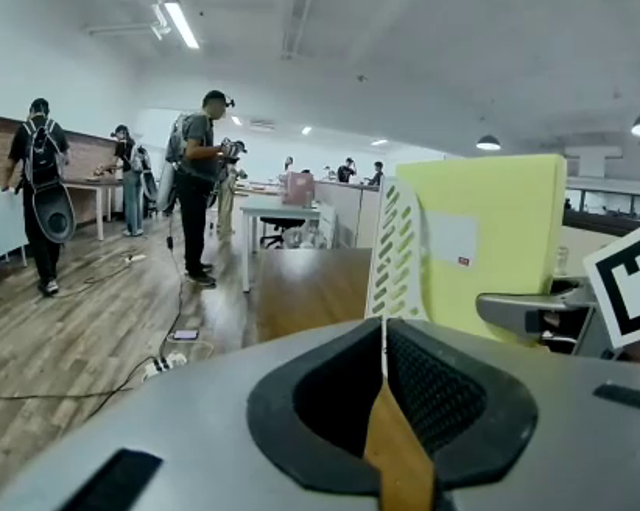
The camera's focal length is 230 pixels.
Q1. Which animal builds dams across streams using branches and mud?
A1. The beaver

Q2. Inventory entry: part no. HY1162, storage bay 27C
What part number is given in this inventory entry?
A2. HY1162

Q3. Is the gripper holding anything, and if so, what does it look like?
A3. Nothing clearly visible in its grip

Q4. what's the real distance pixel (301, 296) to the spot @ (394, 256)
A4. Just about 1.2 feet.

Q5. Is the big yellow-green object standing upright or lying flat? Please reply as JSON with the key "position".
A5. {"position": "upright"}

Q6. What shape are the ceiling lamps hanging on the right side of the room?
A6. Dome-shaped

